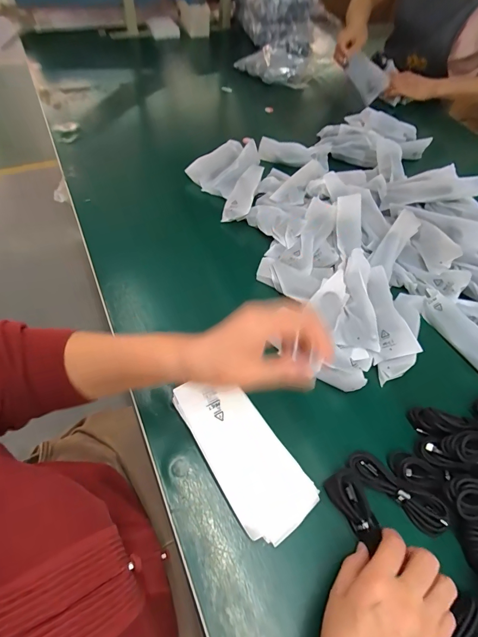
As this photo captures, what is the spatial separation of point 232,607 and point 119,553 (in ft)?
0.52

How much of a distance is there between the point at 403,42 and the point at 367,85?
27.7 cm

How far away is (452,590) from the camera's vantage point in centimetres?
28.3

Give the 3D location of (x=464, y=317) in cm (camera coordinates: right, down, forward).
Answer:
(33.3, -0.1, 49.7)

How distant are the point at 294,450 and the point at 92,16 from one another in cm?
150.5

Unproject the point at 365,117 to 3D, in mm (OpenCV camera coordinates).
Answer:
(284, -450, 754)

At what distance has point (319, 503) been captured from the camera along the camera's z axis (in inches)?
14.45

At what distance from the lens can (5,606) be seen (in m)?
0.17

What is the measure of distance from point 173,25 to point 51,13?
42.3 centimetres

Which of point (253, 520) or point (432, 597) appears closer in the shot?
point (432, 597)

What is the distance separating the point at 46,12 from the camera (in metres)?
1.19

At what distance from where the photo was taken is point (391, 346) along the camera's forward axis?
0.45 metres

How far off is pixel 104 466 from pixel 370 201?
1.910 feet

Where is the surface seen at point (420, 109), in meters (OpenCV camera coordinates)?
(0.516, -0.595, 0.961)

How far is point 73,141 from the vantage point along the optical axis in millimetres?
720

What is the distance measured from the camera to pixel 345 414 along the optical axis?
0.47m

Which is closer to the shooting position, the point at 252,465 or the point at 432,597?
the point at 432,597

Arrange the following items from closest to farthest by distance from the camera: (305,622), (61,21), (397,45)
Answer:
(305,622) → (397,45) → (61,21)

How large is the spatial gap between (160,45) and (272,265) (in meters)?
0.98

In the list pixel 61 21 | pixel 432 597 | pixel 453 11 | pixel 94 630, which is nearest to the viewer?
pixel 94 630

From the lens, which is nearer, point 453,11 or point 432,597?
point 432,597

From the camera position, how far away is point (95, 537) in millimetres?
223

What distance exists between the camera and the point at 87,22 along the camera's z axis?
1151 mm
